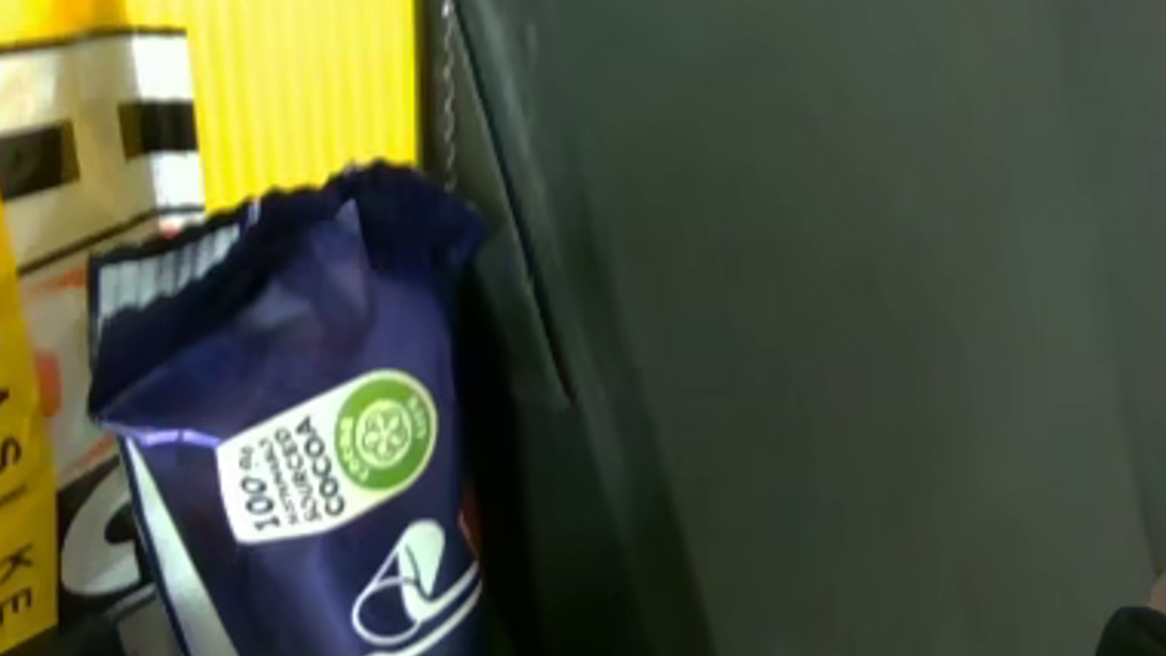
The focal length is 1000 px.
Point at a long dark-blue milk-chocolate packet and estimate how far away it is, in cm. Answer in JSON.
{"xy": [274, 317], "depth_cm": 8.2}
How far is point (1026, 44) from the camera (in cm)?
21.4
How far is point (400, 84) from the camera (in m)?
0.09
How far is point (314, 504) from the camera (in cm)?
8.4
